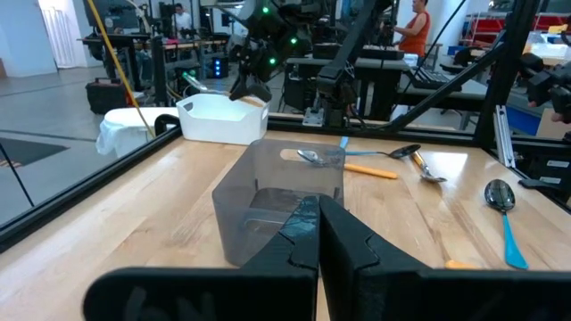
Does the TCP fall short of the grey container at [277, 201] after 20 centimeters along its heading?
Yes.
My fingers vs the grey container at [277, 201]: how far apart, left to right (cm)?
Left 2.6 centimeters.
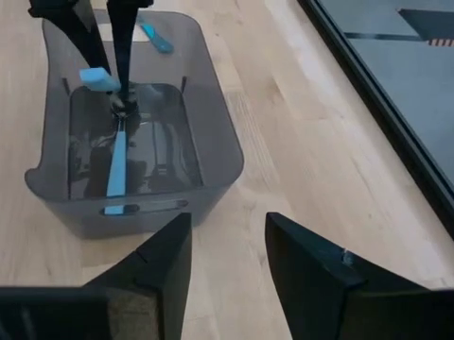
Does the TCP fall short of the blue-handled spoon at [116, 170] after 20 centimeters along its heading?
No.
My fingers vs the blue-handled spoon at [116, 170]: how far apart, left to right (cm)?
Left 8.3 centimeters.
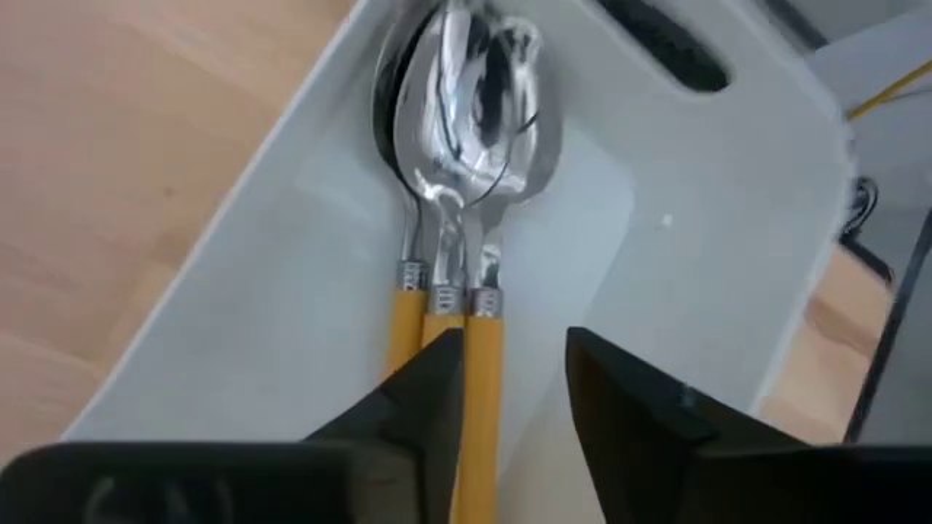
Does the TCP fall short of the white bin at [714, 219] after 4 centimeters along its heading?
Yes.
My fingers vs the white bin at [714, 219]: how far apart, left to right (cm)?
Right 7.1 centimeters.
